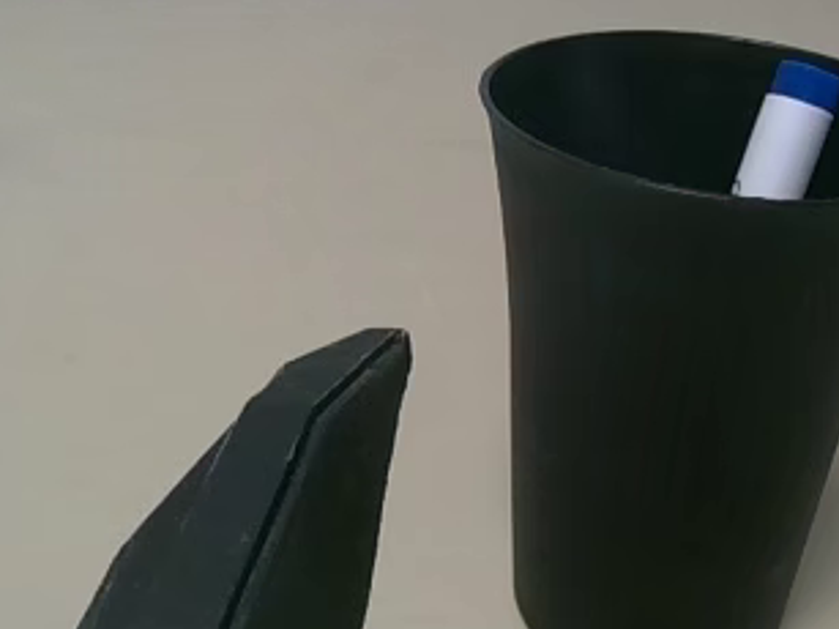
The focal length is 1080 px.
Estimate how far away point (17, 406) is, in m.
0.281
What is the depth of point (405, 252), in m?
0.373
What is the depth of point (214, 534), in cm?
8.5
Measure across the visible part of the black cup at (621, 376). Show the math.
Physical size ≈ 12.9 cm
Edge pixels: (527, 625), (748, 42)
Apparent size = √((748 − 527)² + (625 − 42)²) = 623 px
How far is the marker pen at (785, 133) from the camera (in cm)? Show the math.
Physical size ≈ 1.4 cm
Edge pixels: (754, 122), (821, 146)
Apparent size = √((821 − 754)² + (146 − 122)²) = 71 px
Distance from the camera = focal length × physical size / apparent size = 1080 × 1.4 / 71 = 21.3 cm
